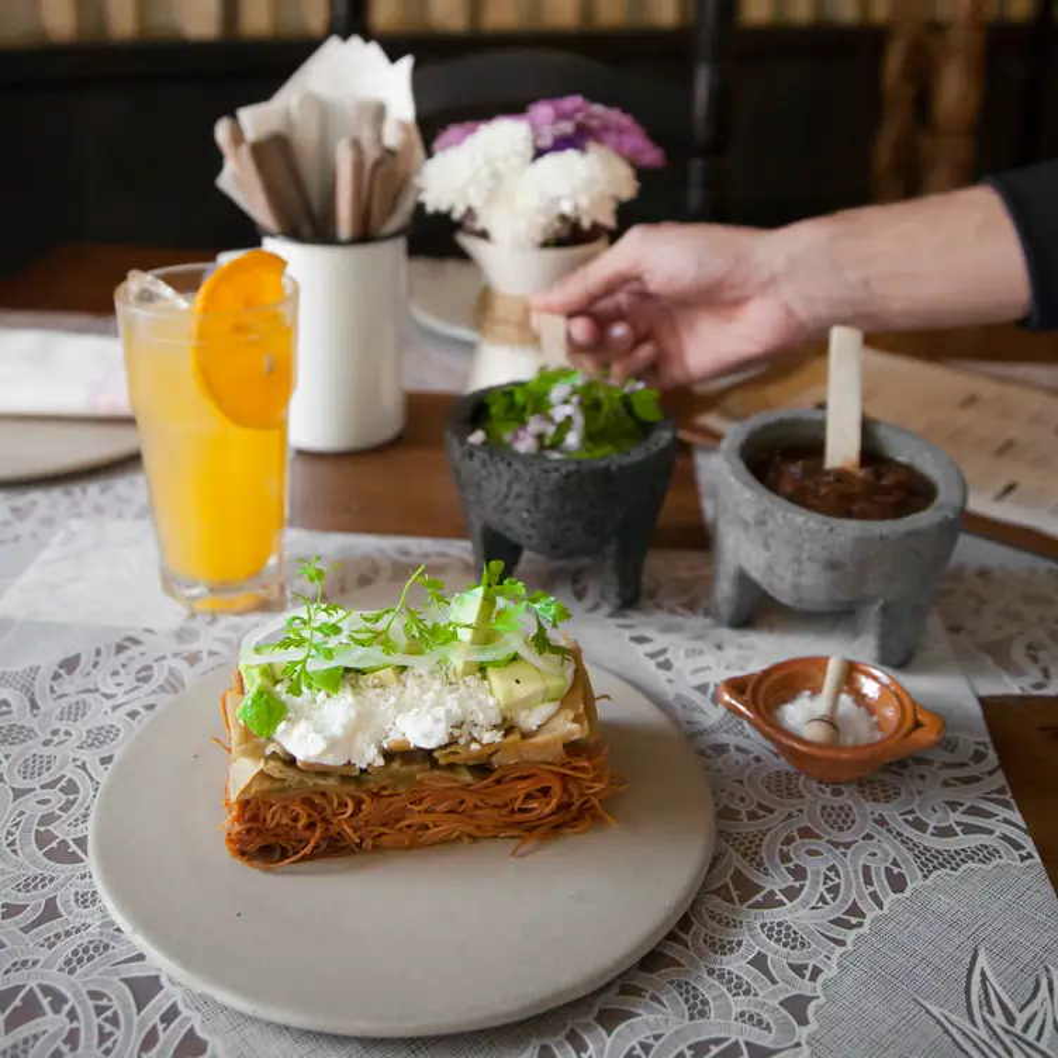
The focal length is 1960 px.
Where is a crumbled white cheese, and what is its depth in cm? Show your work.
Position in the image: (389, 716)
Edge pixels: (276, 730), (498, 705)
Size in pixels = sqrt((498 - 276)^2 + (730 - 705)^2) = 223 px
True size ≈ 8.4 cm
Distance = focal length * true size / size in pixels = 1960 * 8.4 / 223 = 73.8 cm
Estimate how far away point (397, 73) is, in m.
1.044
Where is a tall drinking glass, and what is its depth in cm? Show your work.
Position in the image: (213, 434)
Edge pixels: (193, 265), (232, 608)
Size in pixels = sqrt((232 - 193)^2 + (608 - 265)^2) = 345 px
True size ≈ 16.0 cm
Distance = focal length * true size / size in pixels = 1960 * 16.0 / 345 = 90.9 cm
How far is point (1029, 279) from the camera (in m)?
1.034
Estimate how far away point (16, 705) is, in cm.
84.0
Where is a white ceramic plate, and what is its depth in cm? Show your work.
Position in the image: (397, 899)
Edge pixels: (102, 891), (697, 891)
Size in pixels = 697 - 102 = 595 px
True size ≈ 22.0 cm
Distance = focal length * true size / size in pixels = 1960 * 22.0 / 595 = 72.5 cm
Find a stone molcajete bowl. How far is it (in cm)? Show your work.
Position in the image: (832, 543)
Edge pixels: (716, 501), (941, 571)
Size in pixels = sqrt((941 - 716)^2 + (571 - 501)^2) = 236 px
True size ≈ 10.4 cm
Distance = focal length * true size / size in pixels = 1960 * 10.4 / 236 = 86.4 cm
